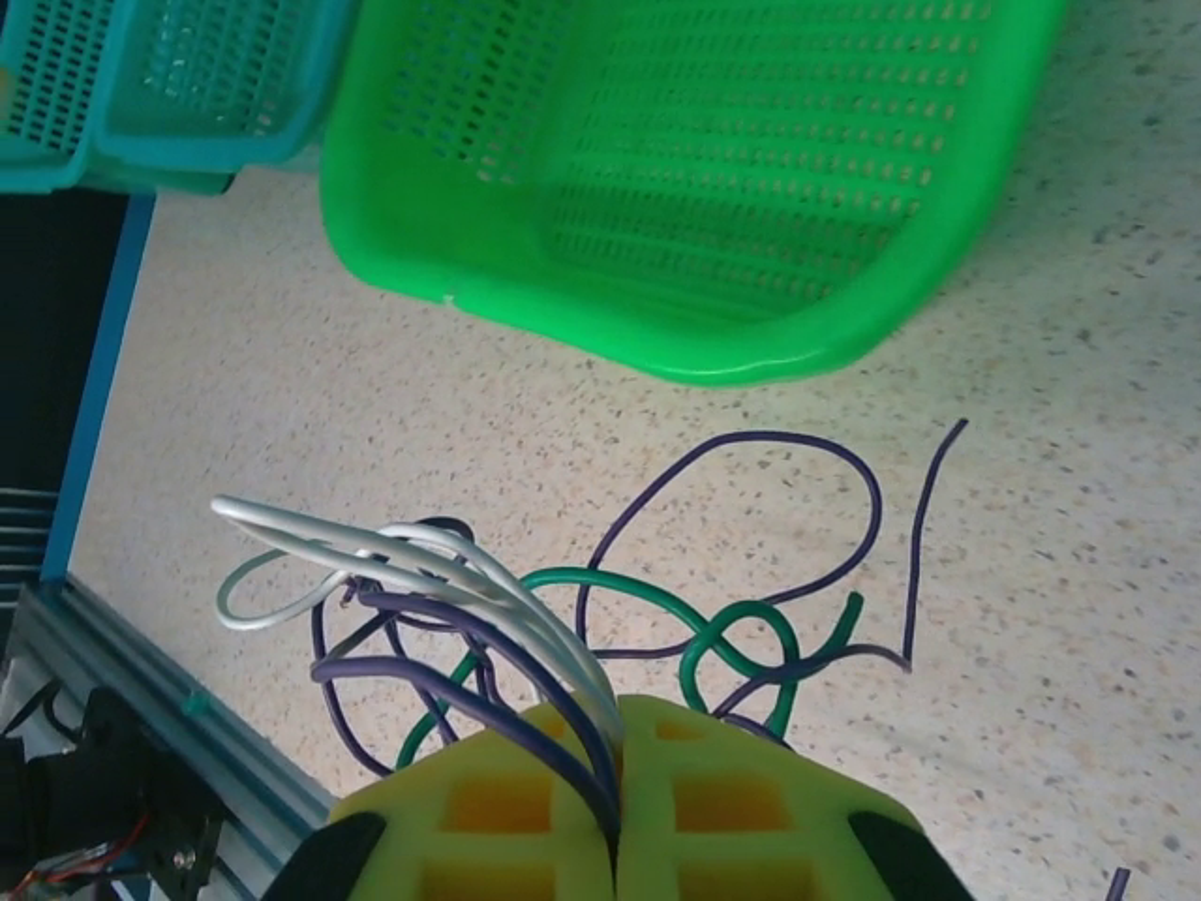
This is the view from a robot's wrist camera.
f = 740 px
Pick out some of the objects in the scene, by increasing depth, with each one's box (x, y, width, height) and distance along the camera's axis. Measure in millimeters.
- green plastic basket: [321, 0, 745, 385]; 302 mm
- teal plastic basket: [96, 0, 261, 171]; 472 mm

